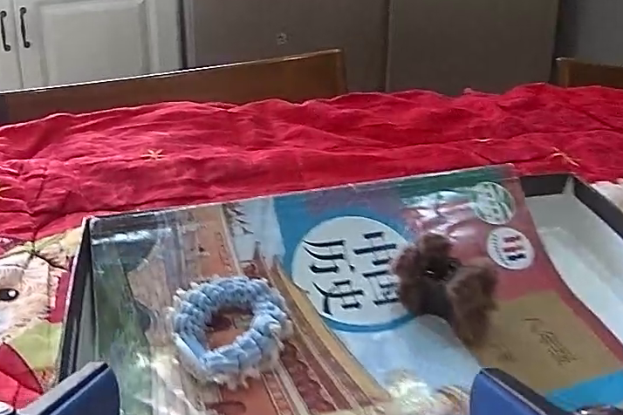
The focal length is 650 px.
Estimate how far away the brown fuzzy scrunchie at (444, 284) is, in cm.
33.1
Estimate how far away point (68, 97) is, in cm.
70.8
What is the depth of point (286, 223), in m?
0.365
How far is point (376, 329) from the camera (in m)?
0.324
